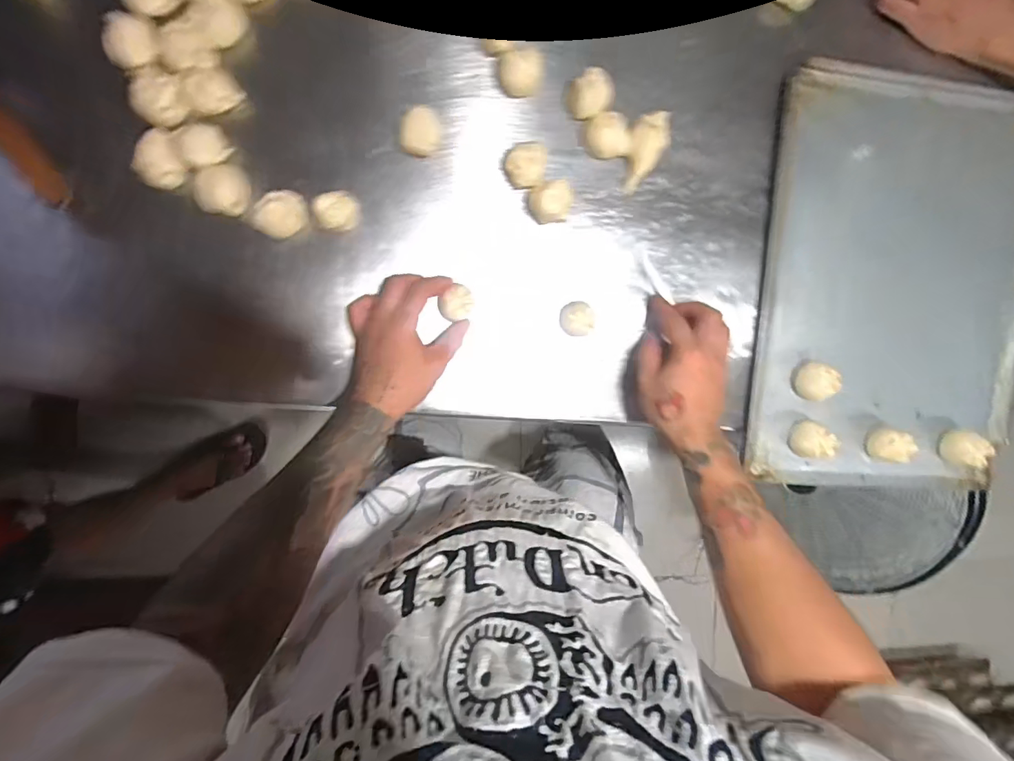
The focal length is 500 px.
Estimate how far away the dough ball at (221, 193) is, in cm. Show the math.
Edges: (192, 189), (251, 189)
Physical size ≈ 5.7 cm
Size in pixels = 251 - 192 = 59 px
Depth = focal length × physical size / size in pixels = 500 × 5.7 / 59 = 48.3 cm
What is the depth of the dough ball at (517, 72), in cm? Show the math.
Edges: (521, 47), (521, 98)
Physical size ≈ 5.1 cm
Size in pixels = 98 - 47 = 51 px
Depth = focal length × physical size / size in pixels = 500 × 5.1 / 51 = 50.0 cm
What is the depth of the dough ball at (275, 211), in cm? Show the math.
Edges: (249, 218), (309, 218)
Physical size ≈ 5.8 cm
Size in pixels = 309 - 249 = 60 px
Depth = focal length × physical size / size in pixels = 500 × 5.8 / 60 = 48.3 cm
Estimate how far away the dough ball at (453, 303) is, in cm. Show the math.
Edges: (455, 283), (455, 322)
Physical size ≈ 3.9 cm
Size in pixels = 322 - 283 = 39 px
Depth = focal length × physical size / size in pixels = 500 × 3.9 / 39 = 50.0 cm
